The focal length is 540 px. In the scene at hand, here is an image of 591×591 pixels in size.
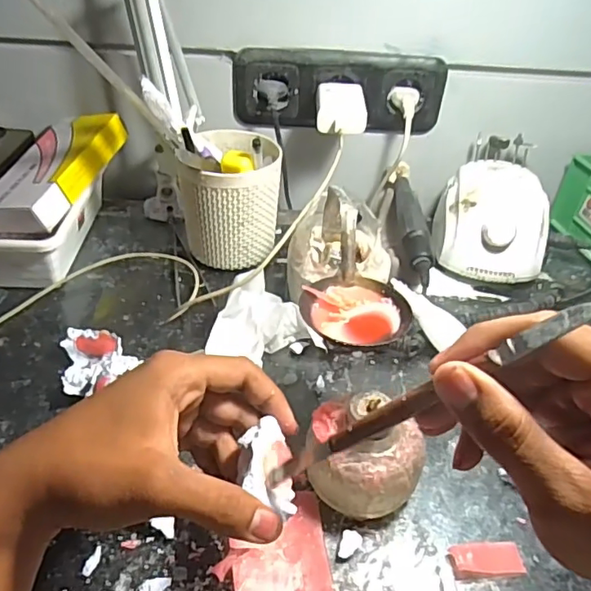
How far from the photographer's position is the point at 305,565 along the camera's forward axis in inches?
12.71

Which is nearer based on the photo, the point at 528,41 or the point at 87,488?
the point at 87,488

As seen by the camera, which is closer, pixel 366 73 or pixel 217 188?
pixel 217 188

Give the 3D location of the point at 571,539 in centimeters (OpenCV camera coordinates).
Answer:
(10.3, 9.1, 20.4)

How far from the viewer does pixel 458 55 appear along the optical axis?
31.32 inches

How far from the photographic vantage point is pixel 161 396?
0.28 m

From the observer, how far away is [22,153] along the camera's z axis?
547mm

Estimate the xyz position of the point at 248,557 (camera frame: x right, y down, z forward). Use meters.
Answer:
(-0.028, 0.155, 0.323)

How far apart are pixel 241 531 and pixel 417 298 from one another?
0.848 feet

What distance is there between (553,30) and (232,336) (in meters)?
0.64

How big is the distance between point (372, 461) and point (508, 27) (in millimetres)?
686

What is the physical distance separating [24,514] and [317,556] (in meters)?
0.17

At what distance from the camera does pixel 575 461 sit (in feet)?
0.67

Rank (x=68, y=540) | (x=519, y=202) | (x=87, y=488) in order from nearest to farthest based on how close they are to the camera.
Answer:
(x=87, y=488), (x=68, y=540), (x=519, y=202)

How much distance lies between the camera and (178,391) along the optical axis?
284 mm

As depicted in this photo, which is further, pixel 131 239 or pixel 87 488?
pixel 131 239

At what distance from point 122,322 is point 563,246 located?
0.45 metres

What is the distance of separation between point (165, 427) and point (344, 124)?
362mm

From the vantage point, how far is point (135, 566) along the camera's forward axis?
32.0cm

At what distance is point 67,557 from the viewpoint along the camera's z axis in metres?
0.32

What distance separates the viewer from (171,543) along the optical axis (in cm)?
33.1

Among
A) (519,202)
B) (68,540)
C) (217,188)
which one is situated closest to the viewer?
(68,540)

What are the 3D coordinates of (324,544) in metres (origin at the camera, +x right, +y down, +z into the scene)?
(0.018, 0.152, 0.333)
